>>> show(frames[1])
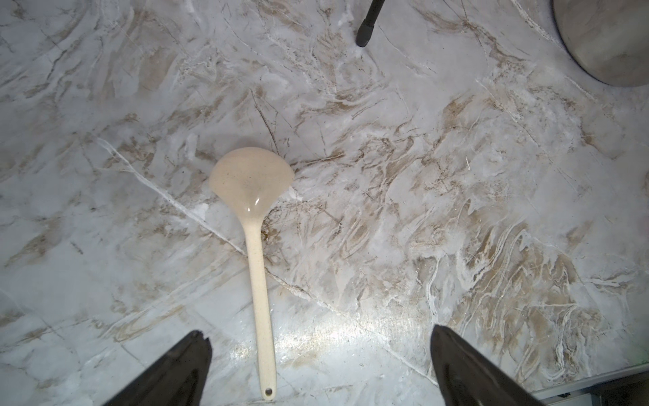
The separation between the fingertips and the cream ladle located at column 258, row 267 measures 157 millimetres.
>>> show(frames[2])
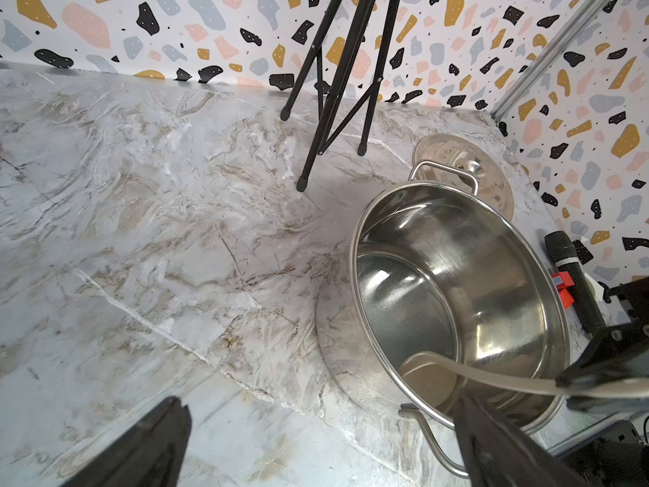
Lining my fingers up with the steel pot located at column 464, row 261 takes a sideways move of 221 millimetres right.
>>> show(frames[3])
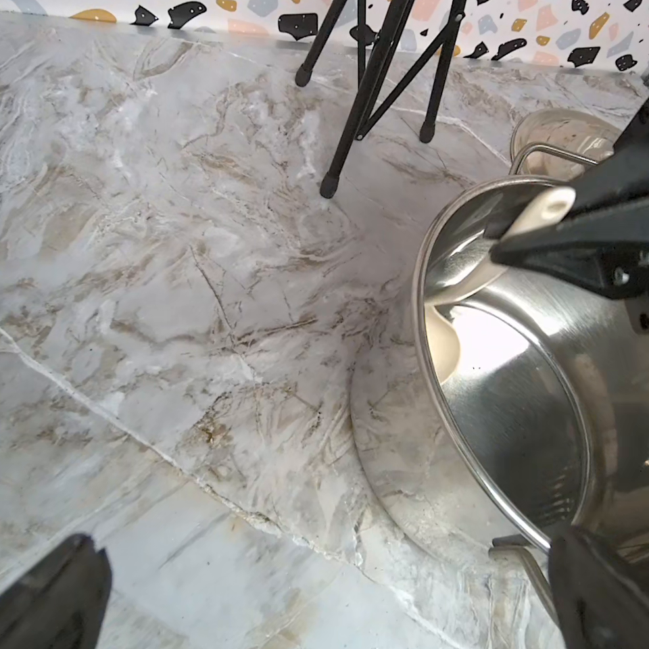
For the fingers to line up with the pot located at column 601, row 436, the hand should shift 257 millimetres right.
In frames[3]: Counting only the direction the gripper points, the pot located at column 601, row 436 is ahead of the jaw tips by 263 millimetres.
